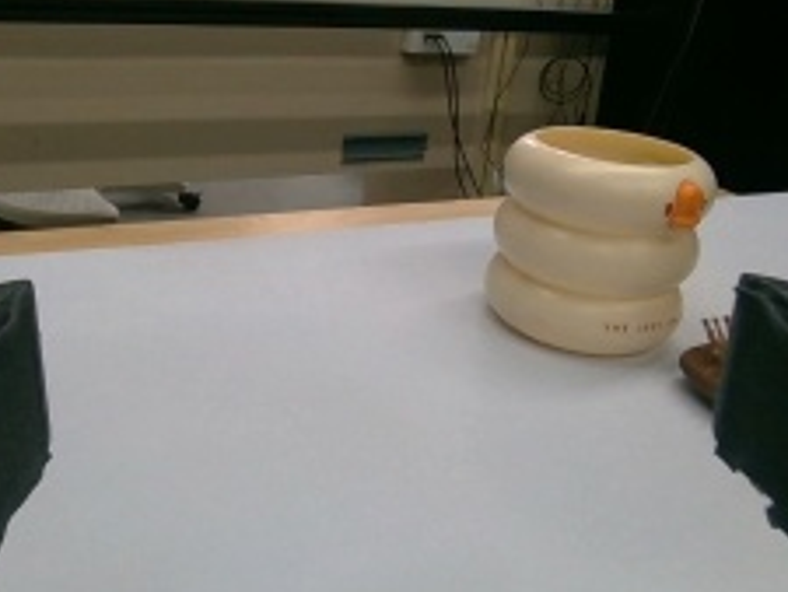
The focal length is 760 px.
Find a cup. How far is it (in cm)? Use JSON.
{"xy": [614, 187], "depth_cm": 35.1}
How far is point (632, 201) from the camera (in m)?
0.35
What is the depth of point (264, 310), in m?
0.41
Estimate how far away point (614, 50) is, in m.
1.56
